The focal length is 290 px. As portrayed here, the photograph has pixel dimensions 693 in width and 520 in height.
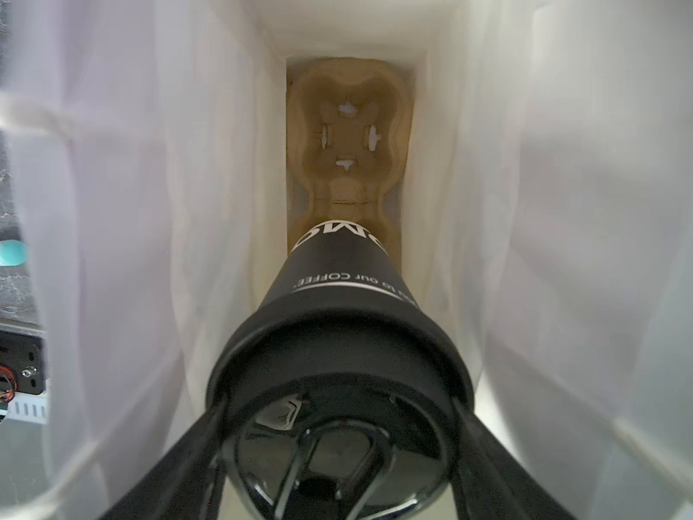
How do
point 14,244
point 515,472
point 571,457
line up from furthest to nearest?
point 14,244, point 571,457, point 515,472

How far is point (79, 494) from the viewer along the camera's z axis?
0.065 meters

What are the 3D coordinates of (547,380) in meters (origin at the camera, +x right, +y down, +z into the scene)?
(0.069, 0.039, 0.105)

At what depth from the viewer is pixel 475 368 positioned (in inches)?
5.64

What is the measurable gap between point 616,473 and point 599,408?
0.014m

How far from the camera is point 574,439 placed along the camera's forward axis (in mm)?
92

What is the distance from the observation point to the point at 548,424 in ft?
0.331

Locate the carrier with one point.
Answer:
(348, 134)

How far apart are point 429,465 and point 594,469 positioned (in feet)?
0.150

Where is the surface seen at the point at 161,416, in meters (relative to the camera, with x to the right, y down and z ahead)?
(-0.061, 0.048, 0.095)

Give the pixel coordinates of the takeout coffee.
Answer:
(344, 310)

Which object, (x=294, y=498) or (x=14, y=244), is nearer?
(x=294, y=498)

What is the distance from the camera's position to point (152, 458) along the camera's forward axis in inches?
3.55

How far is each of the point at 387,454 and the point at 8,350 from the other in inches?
19.71

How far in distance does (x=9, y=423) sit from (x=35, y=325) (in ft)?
0.498

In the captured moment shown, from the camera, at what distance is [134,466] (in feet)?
0.271

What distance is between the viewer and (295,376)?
0.072m

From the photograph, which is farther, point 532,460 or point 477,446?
point 532,460

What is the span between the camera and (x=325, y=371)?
0.233ft
